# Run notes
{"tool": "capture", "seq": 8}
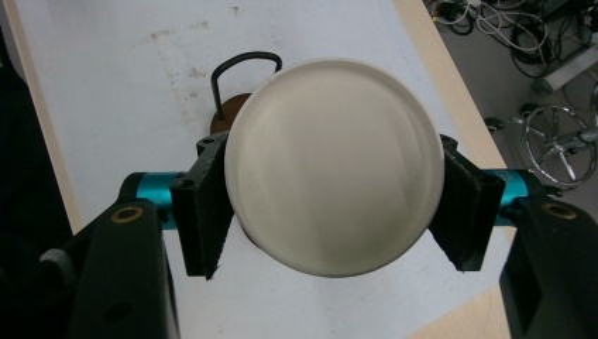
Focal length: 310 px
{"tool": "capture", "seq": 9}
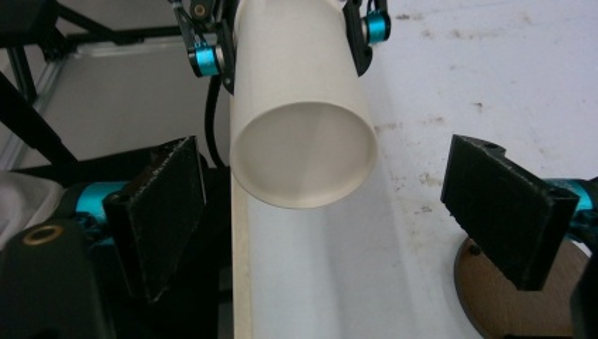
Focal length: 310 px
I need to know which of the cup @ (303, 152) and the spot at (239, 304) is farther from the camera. spot at (239, 304)
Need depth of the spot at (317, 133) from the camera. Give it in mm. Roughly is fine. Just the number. 117
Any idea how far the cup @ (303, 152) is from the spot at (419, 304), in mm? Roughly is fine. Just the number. 187
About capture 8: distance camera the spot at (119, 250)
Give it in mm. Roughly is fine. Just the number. 60
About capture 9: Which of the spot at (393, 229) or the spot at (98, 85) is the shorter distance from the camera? spot at (393, 229)
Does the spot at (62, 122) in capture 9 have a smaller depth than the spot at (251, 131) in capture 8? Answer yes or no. no
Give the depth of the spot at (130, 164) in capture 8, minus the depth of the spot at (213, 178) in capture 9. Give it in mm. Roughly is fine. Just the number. -97
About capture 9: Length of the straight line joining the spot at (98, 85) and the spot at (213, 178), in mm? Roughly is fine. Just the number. 1224
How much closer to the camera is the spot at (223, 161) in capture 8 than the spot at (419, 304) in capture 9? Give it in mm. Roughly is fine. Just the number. 141
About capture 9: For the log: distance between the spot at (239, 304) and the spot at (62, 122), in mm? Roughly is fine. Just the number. 1378
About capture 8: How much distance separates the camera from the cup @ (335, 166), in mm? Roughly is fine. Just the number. 93
